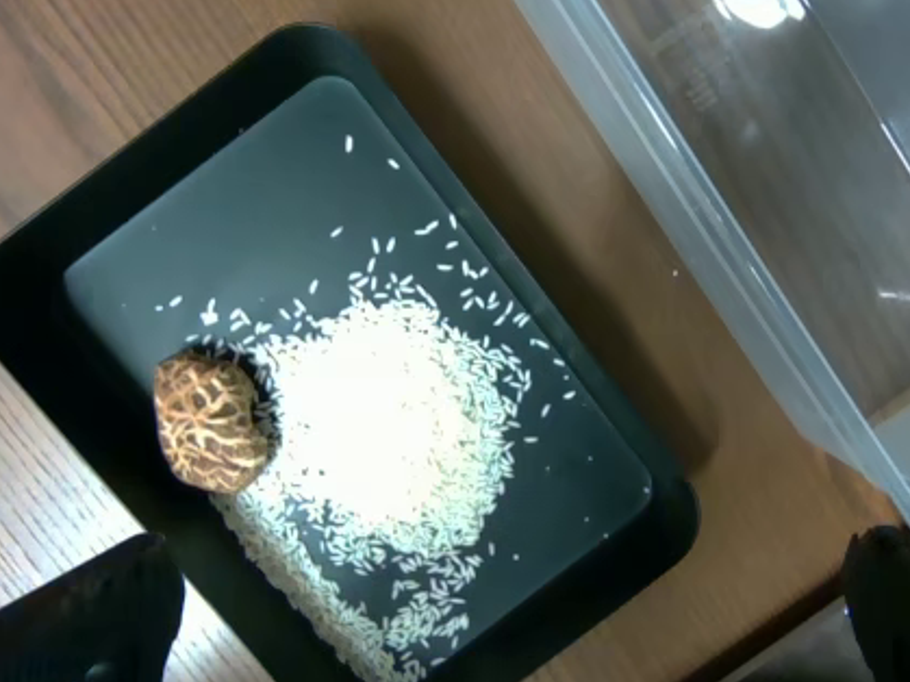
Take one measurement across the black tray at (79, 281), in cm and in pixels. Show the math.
Physical size ≈ 28.5 cm
Opposite edges: (132, 143), (533, 667)
Size in pixels = sqrt((533 - 132)^2 + (667 - 143)^2) = 660 px
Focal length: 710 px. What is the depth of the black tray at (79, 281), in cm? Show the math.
Depth = focal length * physical size / size in pixels = 710 * 28.5 / 660 = 30.7 cm
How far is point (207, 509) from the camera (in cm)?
32.2
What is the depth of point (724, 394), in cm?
33.7
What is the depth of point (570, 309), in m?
0.329
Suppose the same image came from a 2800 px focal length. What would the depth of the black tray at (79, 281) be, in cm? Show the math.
Depth = focal length * physical size / size in pixels = 2800 * 28.5 / 660 = 120.9 cm
